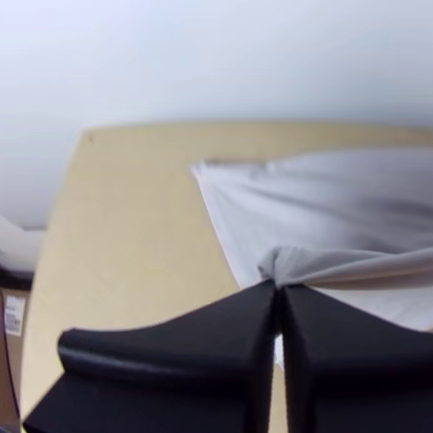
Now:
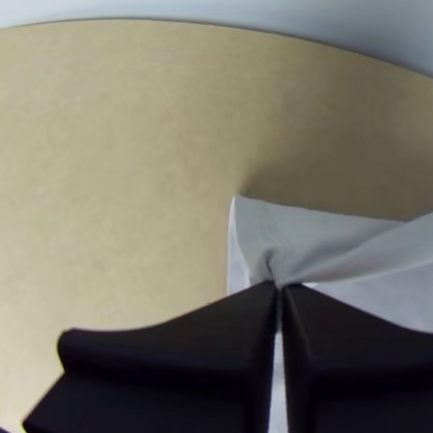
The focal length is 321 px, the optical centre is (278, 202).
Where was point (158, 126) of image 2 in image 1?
[196, 168]
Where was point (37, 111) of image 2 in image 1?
[131, 165]
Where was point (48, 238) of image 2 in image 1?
[140, 218]
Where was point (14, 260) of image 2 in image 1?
[118, 230]
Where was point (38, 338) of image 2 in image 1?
[127, 267]
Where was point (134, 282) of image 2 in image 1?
[186, 233]
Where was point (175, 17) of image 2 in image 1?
[199, 118]
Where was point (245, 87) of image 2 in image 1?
[238, 146]
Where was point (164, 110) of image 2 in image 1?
[199, 160]
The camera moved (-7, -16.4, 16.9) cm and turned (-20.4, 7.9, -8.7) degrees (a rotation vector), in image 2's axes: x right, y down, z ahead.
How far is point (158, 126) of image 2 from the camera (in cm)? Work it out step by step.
Match in image 1: (196, 168)
Lens distortion: too large to triangulate
Depth ≈ 20.3 cm
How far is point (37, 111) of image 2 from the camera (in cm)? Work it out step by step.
Match in image 1: (131, 165)
Lens distortion: too large to triangulate
Depth ≈ 18.0 cm
